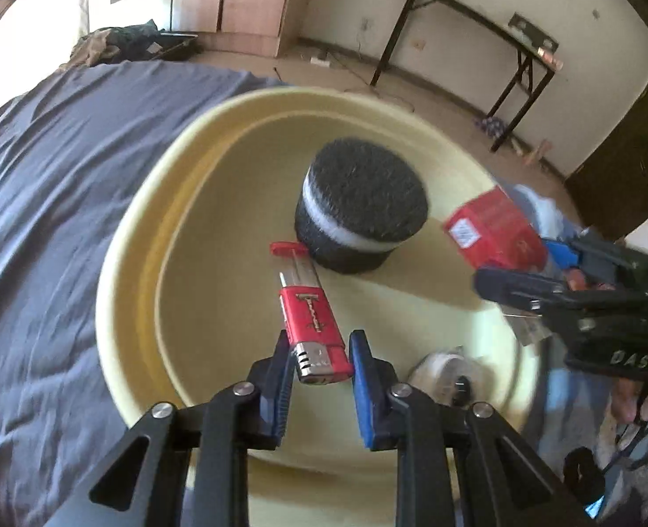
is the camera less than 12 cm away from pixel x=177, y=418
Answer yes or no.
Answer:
yes
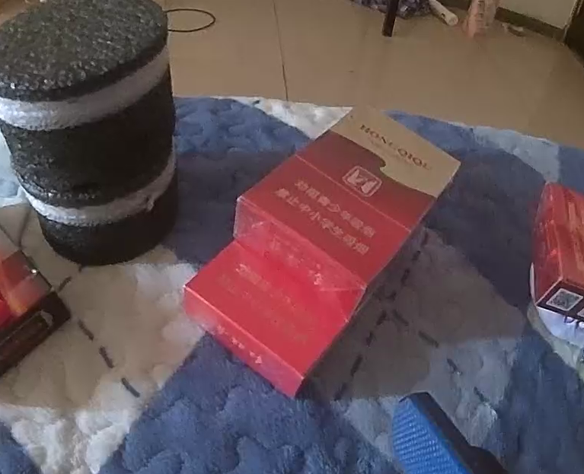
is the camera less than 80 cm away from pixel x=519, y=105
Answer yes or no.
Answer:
no
